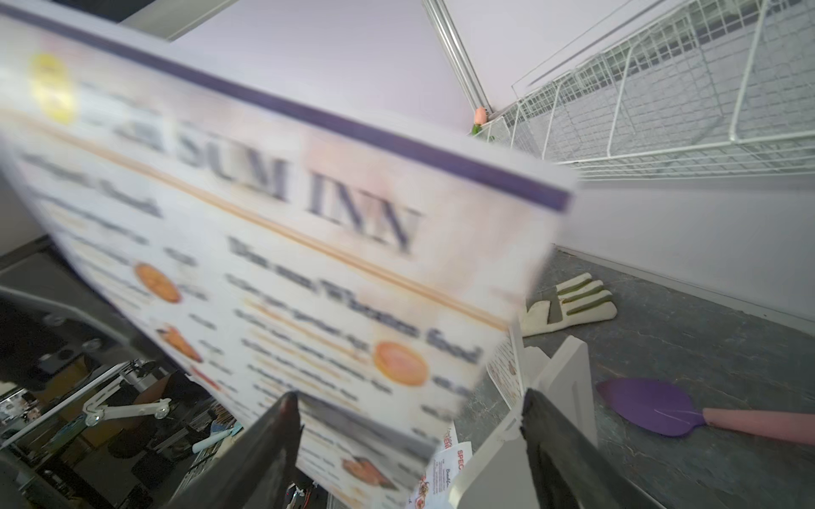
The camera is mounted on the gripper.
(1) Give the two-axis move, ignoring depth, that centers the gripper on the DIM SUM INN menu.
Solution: Left by 1.8 cm, then up by 6.2 cm
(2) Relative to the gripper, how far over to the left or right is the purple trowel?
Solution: Right by 30.7 cm
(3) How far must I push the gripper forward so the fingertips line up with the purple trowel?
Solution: 18.9 cm
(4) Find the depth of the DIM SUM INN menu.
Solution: 5.7 cm
